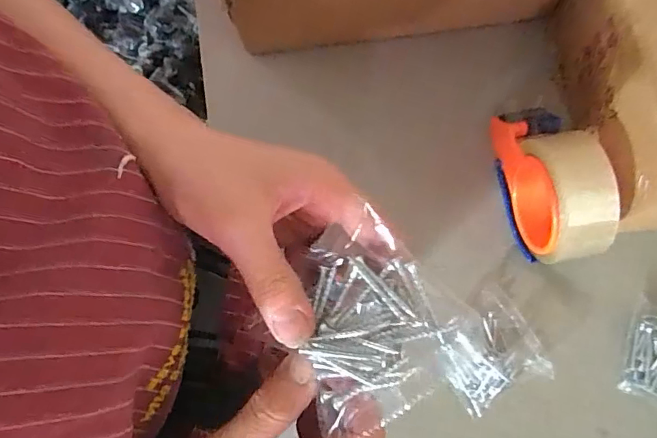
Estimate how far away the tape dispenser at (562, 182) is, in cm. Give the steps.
Endpoints: (557, 131), (556, 263)
True size ≈ 11.0 cm
Size in the image = √((557 − 556)² + (263 − 131)²) = 132 px
Focal length ≈ 490 px
Depth = focal length × true size / size in the image = 490 × 11.0 / 132 = 40.8 cm
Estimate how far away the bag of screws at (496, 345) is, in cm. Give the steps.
Endpoints: (481, 290), (529, 376)
True size ≈ 8.5 cm
Size in the image = √((529 − 481)² + (376 − 290)²) = 98 px
Depth = focal length × true size / size in the image = 490 × 8.5 / 98 = 42.5 cm
